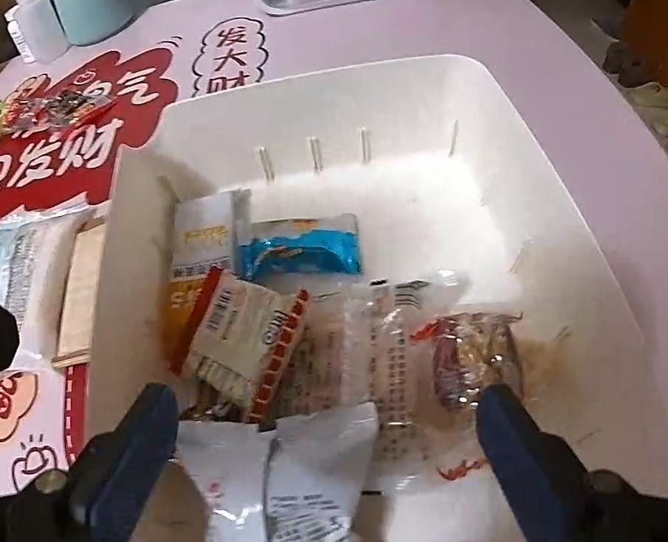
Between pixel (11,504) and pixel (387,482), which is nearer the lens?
pixel (11,504)

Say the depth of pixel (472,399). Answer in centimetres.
18.6 cm

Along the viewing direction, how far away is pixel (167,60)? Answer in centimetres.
47.9 cm

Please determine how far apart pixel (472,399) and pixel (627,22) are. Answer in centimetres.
221.7 cm

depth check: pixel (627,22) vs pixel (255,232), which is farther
pixel (627,22)

